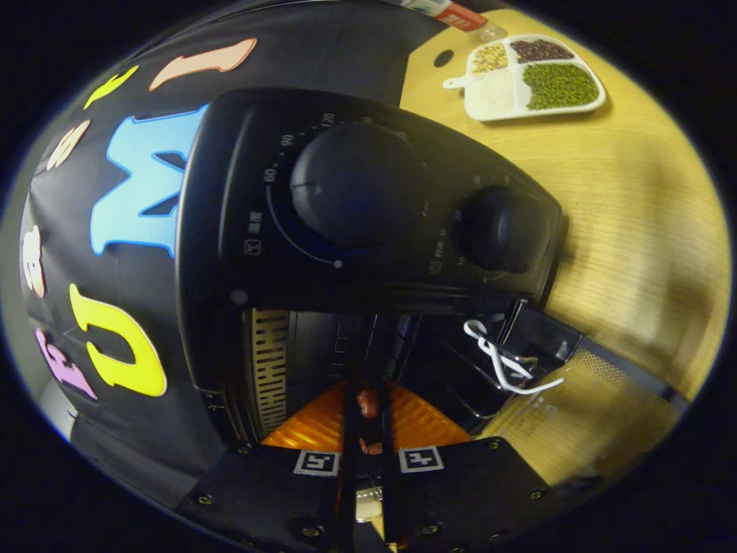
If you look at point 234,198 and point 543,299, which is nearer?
point 234,198

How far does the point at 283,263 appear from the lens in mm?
57

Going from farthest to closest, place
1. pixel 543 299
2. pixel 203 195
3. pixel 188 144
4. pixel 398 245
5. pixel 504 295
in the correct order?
pixel 188 144 > pixel 543 299 > pixel 504 295 > pixel 398 245 > pixel 203 195

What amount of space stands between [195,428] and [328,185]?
695 mm

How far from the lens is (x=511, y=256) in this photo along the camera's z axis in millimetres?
76

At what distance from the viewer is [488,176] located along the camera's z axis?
7.7 centimetres

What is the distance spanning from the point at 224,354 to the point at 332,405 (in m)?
0.07

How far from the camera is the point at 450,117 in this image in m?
0.21

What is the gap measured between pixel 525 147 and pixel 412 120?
0.478ft

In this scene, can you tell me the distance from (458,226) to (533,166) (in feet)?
0.43

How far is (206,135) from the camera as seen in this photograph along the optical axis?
40 millimetres

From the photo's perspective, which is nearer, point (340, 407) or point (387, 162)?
point (387, 162)

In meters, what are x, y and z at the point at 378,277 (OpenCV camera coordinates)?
(0.003, 0.000, 0.069)

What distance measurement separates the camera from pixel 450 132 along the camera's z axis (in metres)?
0.07

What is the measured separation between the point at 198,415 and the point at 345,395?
1.833 ft

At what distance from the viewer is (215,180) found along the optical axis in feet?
0.14

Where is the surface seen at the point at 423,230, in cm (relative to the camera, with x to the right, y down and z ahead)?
(1.7, -1.6, 7.1)

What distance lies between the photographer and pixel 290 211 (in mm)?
53

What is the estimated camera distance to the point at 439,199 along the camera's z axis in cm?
7.0

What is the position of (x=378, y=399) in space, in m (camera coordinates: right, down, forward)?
(0.006, 0.068, 0.107)

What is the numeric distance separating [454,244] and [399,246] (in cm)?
2.3

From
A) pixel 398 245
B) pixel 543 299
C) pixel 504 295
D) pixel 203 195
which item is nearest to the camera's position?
pixel 203 195

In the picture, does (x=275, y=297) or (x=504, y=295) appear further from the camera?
(x=504, y=295)
